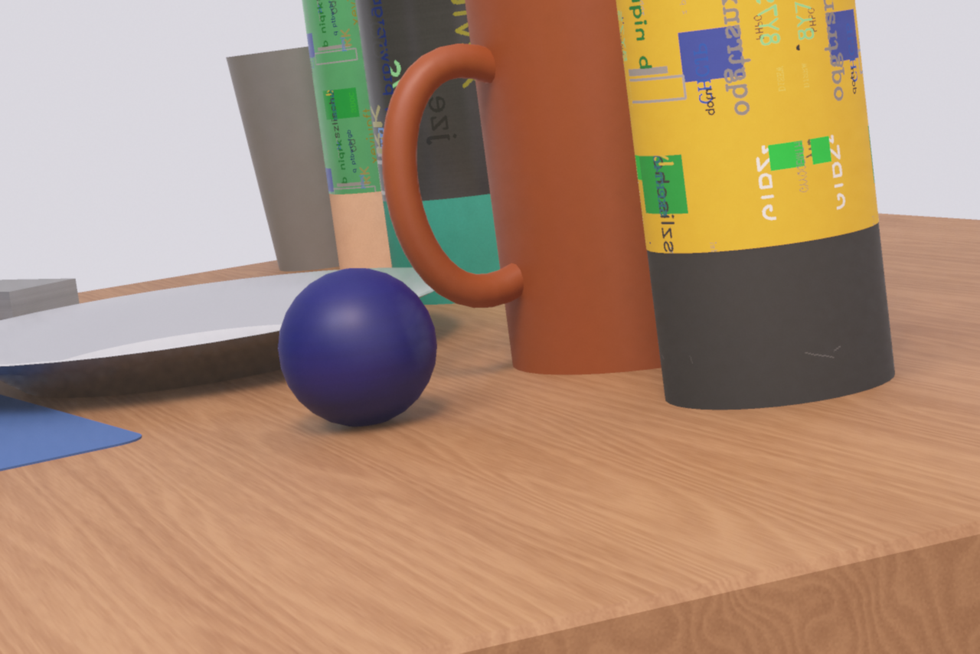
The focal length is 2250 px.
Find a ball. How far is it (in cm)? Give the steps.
Position in the image: (357, 347)
Endpoints: (301, 291), (413, 403)
Span in the image = √((413 − 301)² + (403 − 291)²) = 158 px
True span ≈ 4.2 cm
Depth = focal length × true span ÷ span in the image = 2250 × 4.2 ÷ 158 = 59.8 cm
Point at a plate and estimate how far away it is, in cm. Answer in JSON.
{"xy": [157, 331], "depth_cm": 83.4}
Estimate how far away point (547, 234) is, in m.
0.646
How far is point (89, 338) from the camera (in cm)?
82.4
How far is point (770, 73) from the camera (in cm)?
54.7
